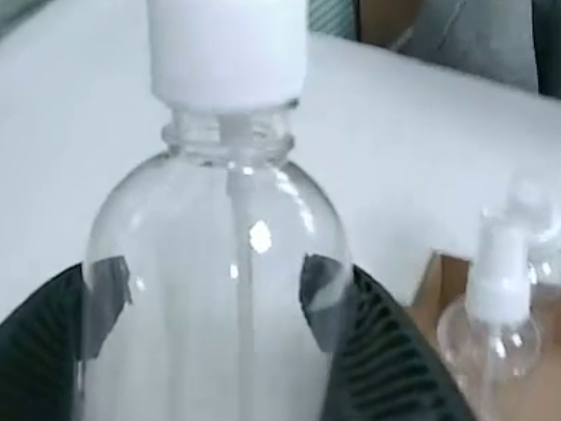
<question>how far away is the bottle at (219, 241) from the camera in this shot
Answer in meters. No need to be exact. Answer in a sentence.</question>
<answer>The bottle at (219, 241) lies at roughly 0.09 m from the camera.</answer>
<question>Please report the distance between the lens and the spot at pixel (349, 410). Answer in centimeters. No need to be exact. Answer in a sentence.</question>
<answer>From the viewpoint of this photo, the spot at pixel (349, 410) is 9 cm away.</answer>
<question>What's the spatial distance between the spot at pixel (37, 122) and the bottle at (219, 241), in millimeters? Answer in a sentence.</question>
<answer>In the real scene, the spot at pixel (37, 122) and the bottle at (219, 241) are separated by 470 mm, point to point.</answer>
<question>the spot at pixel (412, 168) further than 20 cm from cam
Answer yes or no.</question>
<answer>yes</answer>
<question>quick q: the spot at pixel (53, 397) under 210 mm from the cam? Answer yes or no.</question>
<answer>yes</answer>
